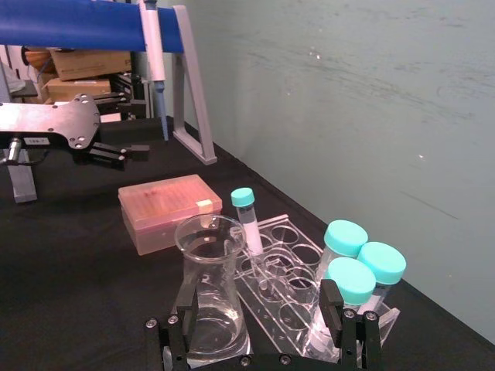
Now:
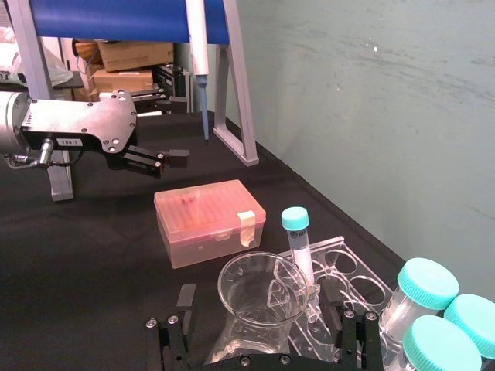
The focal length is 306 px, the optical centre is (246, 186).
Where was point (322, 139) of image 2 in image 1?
[277, 140]
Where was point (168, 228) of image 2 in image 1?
[132, 217]
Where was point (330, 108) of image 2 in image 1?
[282, 111]
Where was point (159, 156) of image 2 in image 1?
[122, 151]
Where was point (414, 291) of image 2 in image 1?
[334, 243]
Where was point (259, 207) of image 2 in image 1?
[216, 196]
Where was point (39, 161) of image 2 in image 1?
[8, 158]
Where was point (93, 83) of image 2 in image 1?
[47, 92]
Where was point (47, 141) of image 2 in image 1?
[15, 140]
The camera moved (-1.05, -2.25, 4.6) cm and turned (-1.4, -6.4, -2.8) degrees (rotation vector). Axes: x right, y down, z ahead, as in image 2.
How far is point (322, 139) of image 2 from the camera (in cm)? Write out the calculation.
Same point in image 1: (277, 140)
Lens distortion: small
With the camera's turn undone = (277, 140) rotated by (1.4, 6.4, 2.8) degrees = (315, 134)
Disparity in x = 315 - 322 = -7 px, too small to triangulate
Estimated depth ~ 85.8 cm
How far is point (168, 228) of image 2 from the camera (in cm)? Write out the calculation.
Same point in image 1: (132, 217)
Lens distortion: small
With the camera's turn undone = (132, 217) rotated by (1.4, 6.4, 2.8) degrees = (169, 204)
Disparity in y = 204 - 228 = -24 px
Pixels from centre = 204 - 186 = 18 px
Depth = (focal length * move down - pixels from centre * move ahead) / disparity = (306 * (-2.25) - 18 * 4.6) / (-24) = (-688.5 - 82.8) / (-24) = -771.3 / (-24) = 32.1 cm
